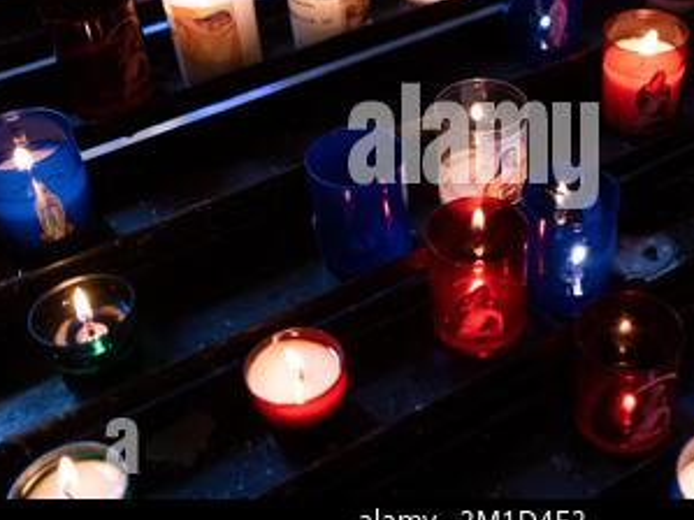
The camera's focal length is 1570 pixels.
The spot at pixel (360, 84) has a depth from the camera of 1083mm.
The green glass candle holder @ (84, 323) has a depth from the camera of 899mm.
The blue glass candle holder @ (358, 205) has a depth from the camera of 926mm.
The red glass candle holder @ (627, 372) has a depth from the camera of 870mm.
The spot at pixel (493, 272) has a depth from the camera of 907mm.
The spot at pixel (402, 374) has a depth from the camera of 946mm.
